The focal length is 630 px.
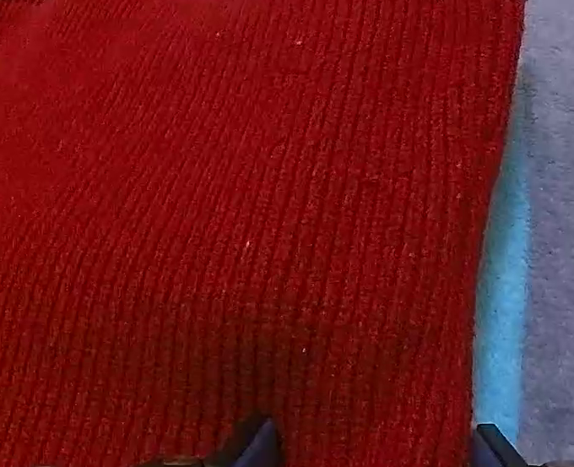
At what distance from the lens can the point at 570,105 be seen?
10.15 inches

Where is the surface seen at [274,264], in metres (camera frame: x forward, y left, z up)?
(0.166, 0.003, -0.008)

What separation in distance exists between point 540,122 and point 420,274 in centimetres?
13.5

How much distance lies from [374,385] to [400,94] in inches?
4.29

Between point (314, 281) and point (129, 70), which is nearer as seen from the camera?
point (314, 281)

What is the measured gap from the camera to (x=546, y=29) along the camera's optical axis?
0.293 meters

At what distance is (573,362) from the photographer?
0.625 feet

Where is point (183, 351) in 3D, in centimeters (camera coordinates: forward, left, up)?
(16.0, 2.7, -3.0)

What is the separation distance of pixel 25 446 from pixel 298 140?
0.125 meters

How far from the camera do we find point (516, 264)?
0.714ft

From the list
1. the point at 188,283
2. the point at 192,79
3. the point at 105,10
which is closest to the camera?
the point at 188,283

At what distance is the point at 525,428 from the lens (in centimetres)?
18.2

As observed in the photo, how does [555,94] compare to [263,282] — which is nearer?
[263,282]

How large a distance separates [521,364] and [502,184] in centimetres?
7.8

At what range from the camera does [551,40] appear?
286mm

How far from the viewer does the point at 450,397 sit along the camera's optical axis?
144 mm

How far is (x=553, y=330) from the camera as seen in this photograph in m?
0.199

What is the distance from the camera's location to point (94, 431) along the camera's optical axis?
158 millimetres

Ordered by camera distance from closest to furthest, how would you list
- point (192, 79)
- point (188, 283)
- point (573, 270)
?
point (188, 283)
point (573, 270)
point (192, 79)

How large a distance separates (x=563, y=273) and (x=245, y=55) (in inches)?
5.78

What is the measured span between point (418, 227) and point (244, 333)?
0.055 metres

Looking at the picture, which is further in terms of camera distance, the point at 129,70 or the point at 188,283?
the point at 129,70

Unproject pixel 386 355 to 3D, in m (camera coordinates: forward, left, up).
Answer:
(0.150, -0.024, -0.029)
